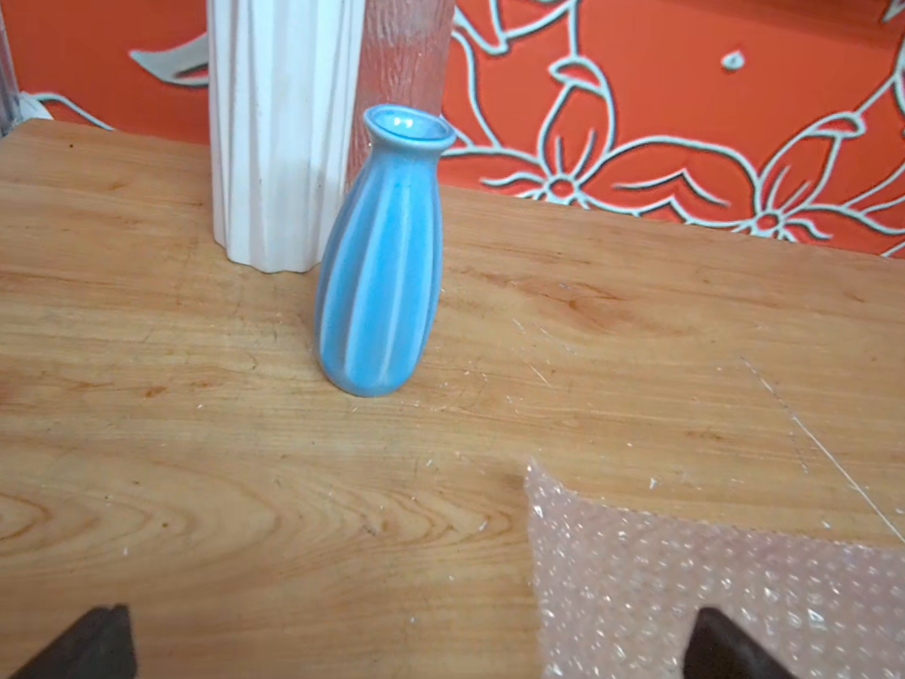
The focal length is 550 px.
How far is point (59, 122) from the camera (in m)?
0.446
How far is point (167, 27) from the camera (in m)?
0.434
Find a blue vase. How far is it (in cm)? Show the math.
Location: (378, 293)
Edge pixels: (360, 395), (410, 108)
Size in the image = √((410 - 360)² + (395 - 108)²) = 291 px
Real size ≈ 12.7 cm
Depth = focal length · real size / size in the image = 550 · 12.7 / 291 = 24.0 cm
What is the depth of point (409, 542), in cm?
22.3
